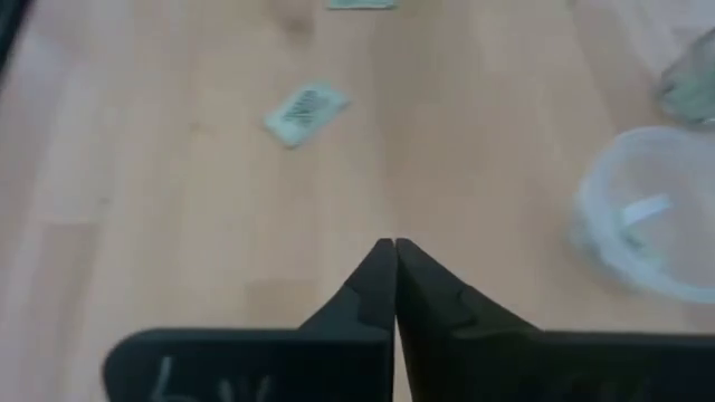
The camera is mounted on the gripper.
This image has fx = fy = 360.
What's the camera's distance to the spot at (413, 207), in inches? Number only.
9.9
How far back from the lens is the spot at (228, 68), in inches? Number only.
11.3
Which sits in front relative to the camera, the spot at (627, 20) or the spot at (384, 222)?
spot at (384, 222)
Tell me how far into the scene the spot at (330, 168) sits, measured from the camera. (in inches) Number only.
10.2
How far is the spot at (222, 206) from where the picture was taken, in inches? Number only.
9.6
